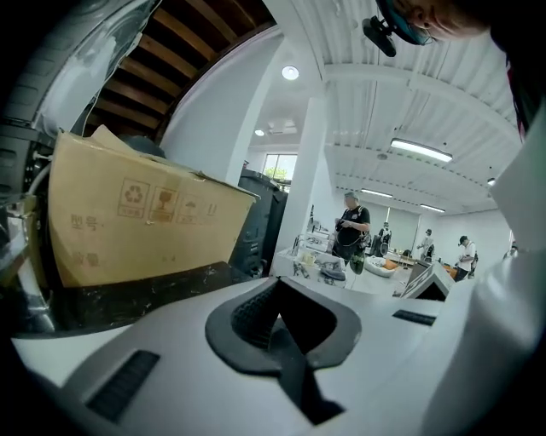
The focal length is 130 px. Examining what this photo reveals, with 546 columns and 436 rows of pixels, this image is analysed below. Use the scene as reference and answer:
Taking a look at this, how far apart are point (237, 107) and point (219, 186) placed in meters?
0.663

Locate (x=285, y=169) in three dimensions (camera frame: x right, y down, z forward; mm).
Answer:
(561, -2349, 6082)

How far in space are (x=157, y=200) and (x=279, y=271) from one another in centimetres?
73.0

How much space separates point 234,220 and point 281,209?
3.843 feet

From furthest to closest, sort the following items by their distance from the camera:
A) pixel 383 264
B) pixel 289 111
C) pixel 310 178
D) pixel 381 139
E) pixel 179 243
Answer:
pixel 289 111
pixel 383 264
pixel 381 139
pixel 310 178
pixel 179 243

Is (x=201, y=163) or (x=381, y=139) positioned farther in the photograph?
(x=381, y=139)

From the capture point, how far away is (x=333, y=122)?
1918 mm

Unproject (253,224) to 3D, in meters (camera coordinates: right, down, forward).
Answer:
(-0.164, 0.063, 1.036)

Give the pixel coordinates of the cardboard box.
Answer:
(128, 220)

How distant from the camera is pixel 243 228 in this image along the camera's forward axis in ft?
3.058

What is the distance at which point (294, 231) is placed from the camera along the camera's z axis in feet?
4.268

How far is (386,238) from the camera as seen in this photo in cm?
356.9

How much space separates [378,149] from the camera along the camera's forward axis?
2171 millimetres

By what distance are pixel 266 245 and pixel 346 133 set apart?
8.554 ft

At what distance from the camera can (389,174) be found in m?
2.925

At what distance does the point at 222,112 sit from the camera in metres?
0.689

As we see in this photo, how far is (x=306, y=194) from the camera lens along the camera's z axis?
1268 millimetres

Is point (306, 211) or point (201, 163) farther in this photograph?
point (306, 211)
